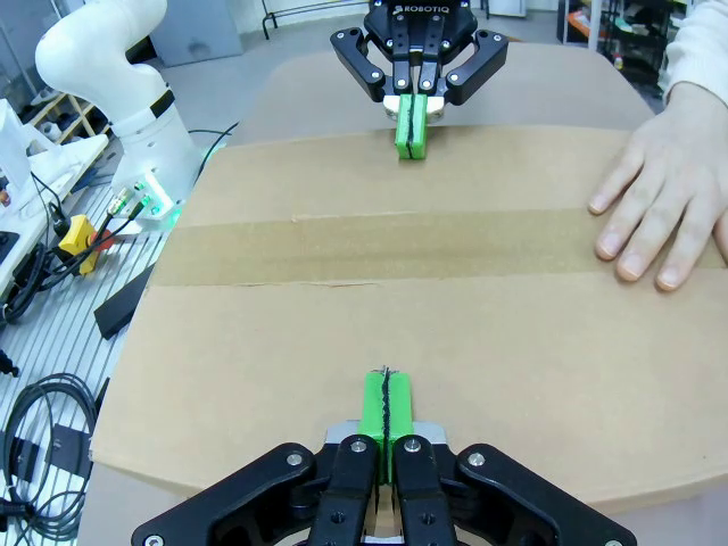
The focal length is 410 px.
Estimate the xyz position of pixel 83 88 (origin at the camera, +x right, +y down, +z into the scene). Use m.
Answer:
(-0.386, -0.267, 0.425)

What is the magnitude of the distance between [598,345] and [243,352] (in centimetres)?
16.0

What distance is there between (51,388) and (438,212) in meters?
0.57

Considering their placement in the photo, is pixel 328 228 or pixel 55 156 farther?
pixel 55 156

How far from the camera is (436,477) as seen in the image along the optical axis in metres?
0.09

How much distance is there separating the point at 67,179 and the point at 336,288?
2.837ft

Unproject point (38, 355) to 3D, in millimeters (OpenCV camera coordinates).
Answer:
(-548, 122, 528)

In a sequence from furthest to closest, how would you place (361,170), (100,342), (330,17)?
(330,17)
(100,342)
(361,170)

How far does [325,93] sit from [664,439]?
1.893 feet

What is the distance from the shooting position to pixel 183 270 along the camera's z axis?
0.738 feet

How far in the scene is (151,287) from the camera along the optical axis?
221 mm

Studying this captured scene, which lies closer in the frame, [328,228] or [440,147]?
[328,228]

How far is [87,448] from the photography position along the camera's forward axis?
40.8cm

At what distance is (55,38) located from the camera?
13.49 inches

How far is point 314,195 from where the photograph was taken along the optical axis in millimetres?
248

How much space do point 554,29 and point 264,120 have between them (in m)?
3.42

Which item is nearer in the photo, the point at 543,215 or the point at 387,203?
the point at 543,215

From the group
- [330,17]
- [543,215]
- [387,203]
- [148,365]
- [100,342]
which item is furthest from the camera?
[330,17]

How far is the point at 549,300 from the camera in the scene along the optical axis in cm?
17.6

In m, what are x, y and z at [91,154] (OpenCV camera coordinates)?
(-0.645, -0.304, 0.789)

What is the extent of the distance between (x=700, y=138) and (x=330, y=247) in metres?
0.23

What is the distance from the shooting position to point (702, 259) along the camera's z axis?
174 millimetres

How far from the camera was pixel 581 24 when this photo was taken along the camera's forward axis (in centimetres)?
219.9
